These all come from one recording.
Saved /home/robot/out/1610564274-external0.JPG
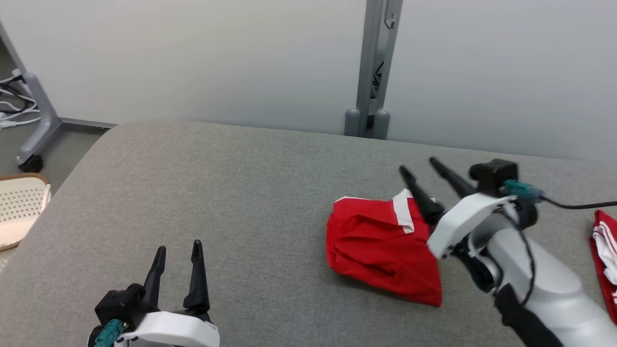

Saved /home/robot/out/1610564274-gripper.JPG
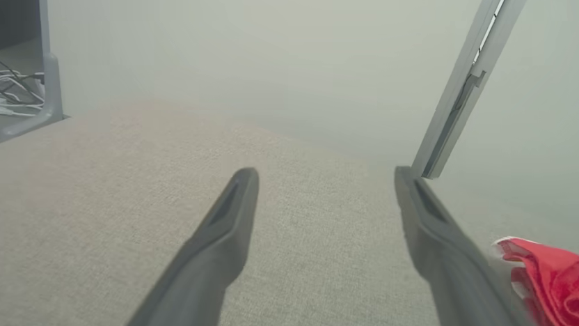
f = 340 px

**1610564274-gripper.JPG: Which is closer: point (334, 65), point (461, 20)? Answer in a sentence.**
Point (461, 20) is nearer the lens.

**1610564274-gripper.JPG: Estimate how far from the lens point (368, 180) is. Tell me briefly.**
Estimated at 422 mm.

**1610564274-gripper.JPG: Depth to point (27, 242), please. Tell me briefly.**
Close to 263 mm.

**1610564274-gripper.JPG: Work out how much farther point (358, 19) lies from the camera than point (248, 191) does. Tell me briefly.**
546 mm more distance.

